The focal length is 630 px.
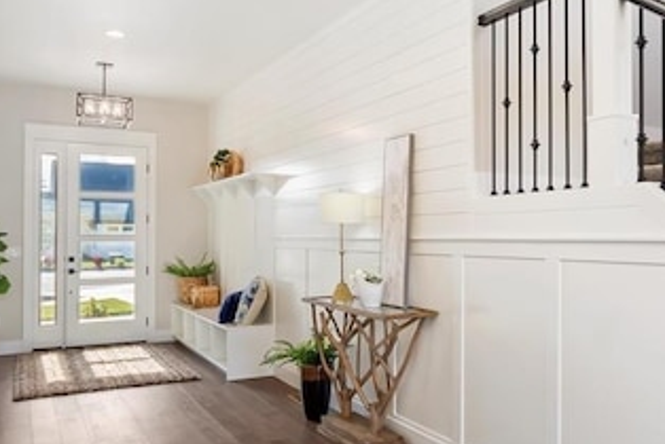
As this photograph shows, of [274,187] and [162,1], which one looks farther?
[274,187]

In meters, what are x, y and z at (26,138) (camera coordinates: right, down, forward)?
(-3.42, -0.94, 7.52)

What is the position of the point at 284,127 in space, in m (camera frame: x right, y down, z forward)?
(-0.42, -0.87, 5.94)

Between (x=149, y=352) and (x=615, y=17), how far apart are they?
6.07 metres

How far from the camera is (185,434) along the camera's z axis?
426cm

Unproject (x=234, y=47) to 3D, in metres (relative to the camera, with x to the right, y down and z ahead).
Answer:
(-0.86, -1.56, 5.79)

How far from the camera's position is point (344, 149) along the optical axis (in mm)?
4809

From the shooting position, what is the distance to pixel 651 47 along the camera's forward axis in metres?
4.63

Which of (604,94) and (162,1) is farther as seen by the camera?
(162,1)

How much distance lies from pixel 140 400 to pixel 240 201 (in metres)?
2.34

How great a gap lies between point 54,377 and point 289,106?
329 cm

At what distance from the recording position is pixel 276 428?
4.35 m

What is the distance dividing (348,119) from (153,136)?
410 cm

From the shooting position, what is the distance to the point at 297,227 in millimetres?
5543

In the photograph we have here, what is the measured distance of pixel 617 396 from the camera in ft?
8.36

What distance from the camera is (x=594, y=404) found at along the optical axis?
8.71 feet

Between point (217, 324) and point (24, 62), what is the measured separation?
3.20m

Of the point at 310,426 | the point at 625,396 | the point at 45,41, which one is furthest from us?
the point at 45,41

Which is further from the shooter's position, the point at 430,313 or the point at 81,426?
the point at 81,426

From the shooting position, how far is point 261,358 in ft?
19.4

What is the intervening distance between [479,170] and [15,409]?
3967mm

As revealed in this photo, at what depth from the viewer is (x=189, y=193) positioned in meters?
8.30

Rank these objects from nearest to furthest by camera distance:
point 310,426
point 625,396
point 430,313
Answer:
1. point 625,396
2. point 430,313
3. point 310,426
